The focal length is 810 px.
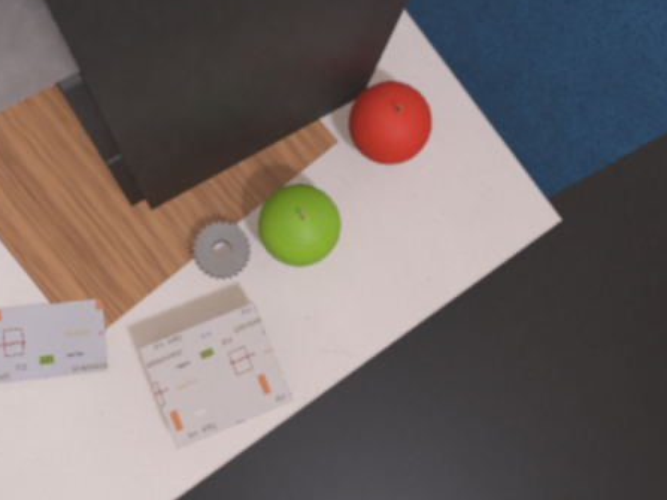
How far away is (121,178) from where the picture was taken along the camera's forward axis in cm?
52.3

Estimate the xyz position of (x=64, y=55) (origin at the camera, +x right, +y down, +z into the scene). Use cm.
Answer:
(-11.1, -8.0, 32.9)

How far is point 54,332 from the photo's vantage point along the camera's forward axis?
23.23 inches

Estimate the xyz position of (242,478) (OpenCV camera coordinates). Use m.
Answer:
(-0.166, 0.414, 1.465)

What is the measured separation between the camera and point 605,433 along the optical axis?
5.119ft

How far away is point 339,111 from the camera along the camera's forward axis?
0.65m

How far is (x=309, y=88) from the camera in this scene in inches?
21.33

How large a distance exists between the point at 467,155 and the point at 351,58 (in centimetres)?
16.2

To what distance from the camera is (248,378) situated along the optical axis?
1.889 feet

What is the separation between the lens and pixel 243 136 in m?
0.56

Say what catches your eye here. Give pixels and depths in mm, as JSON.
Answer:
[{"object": "card", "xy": [47, 341], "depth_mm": 588}, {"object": "box", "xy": [215, 375], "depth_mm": 573}, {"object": "gear", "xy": [227, 238], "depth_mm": 603}]

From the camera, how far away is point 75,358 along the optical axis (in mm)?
589
